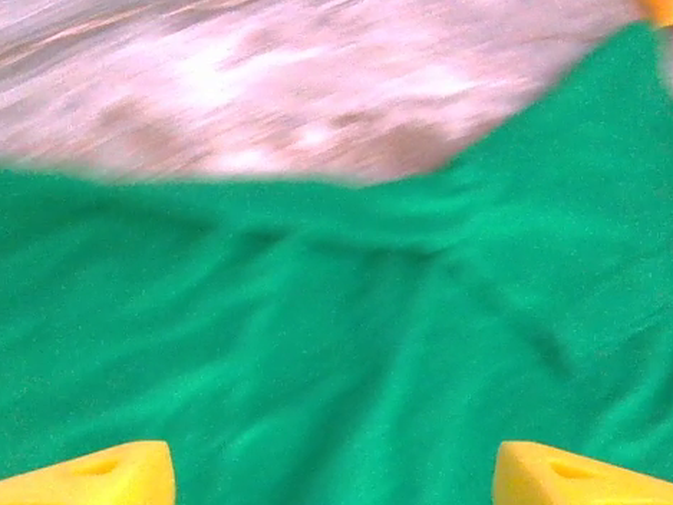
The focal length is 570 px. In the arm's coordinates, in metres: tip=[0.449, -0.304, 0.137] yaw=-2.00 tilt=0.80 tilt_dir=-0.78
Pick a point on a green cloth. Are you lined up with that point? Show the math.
Green cloth: at (333, 347)
Going straight down, the gripper lands at: (225, 452)
Error right in the picture ≈ 0.038 m
Error up in the picture ≈ 0.039 m
Picture right, in the arm's axes = (cos(yaw), sin(yaw)) = (cos(-2.00), sin(-2.00)) = (-0.416, -0.909)
Picture up, in the arm's axes = (-sin(yaw), cos(yaw)) = (0.909, -0.416)
Move = error right × picture right + error up × picture up = 0.038 × (-0.416, -0.909) + 0.039 × (0.909, -0.416) = (0.020, -0.051) m
Target = tip + move = (0.449, -0.304) + (0.020, -0.051) = (0.469, -0.355) m
Distance to move = √(0.020² + (-0.051)²) = 0.055 m
Lined up (within 0.02 m)? 0.055 ≥ 0.02, so no
